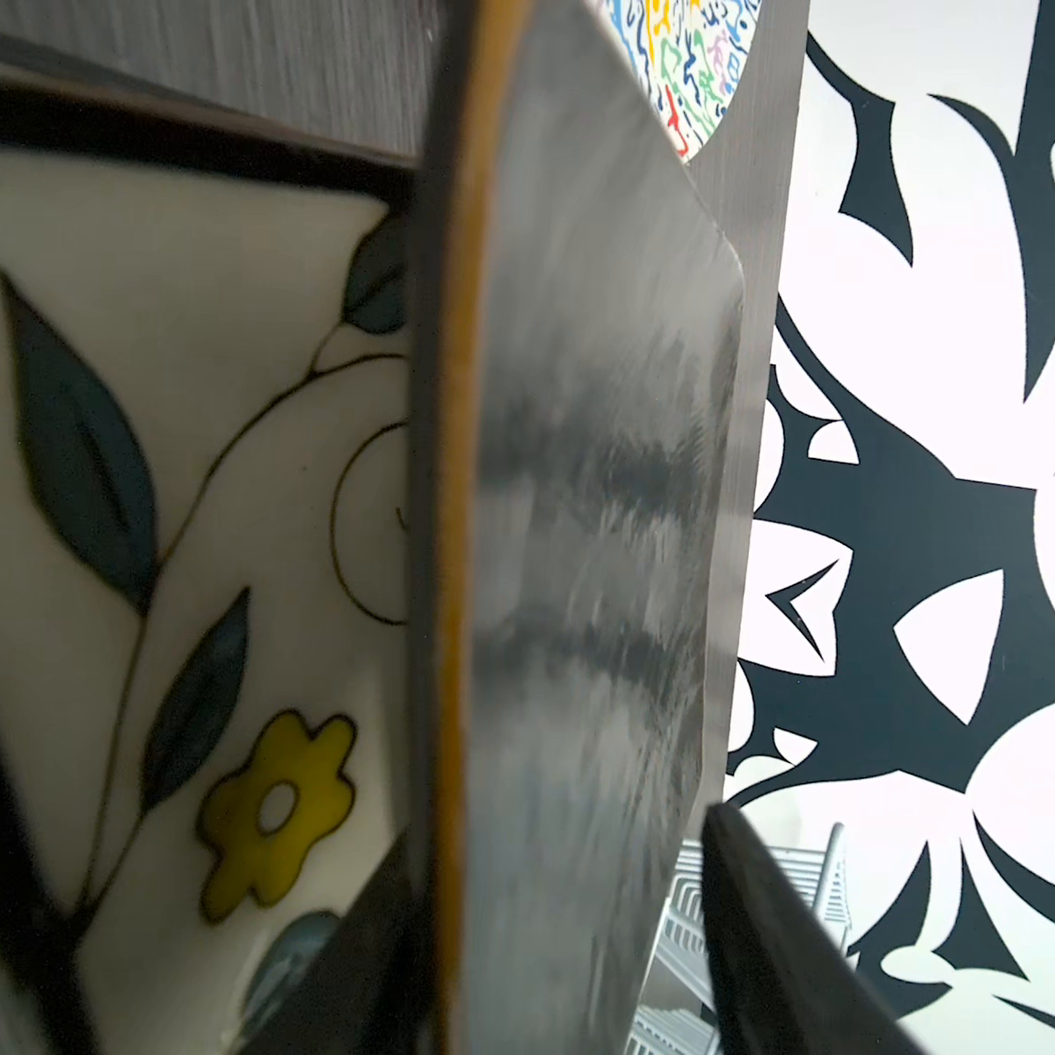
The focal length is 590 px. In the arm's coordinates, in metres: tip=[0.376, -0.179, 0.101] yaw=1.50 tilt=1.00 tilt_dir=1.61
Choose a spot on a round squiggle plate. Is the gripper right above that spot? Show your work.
Round squiggle plate: at (683, 41)
Going straight down, the gripper lands at: (355, 721)
Offset right in the image ~ 0.206 m
Offset up in the image ~ 0.158 m
Image right, in the arm's axes = (cos(yaw), sin(yaw)) = (cos(1.50), sin(1.50)) = (0.071, 0.997)
Image up, in the arm's axes = (-sin(yaw), cos(yaw)) = (-0.997, 0.071)
Move = offset right * image right + offset up * image up = 0.206 * (0.071, 0.997) + 0.158 * (-0.997, 0.071) = (-0.143, 0.217) m
Goal = tip + move = (0.376, -0.179) + (-0.143, 0.217) = (0.233, 0.038) m
Distance to move = sqrt((-0.143)**2 + 0.217**2) = 0.260 m
Lined up (within 0.02 m)? 0.260 >= 0.02, so no
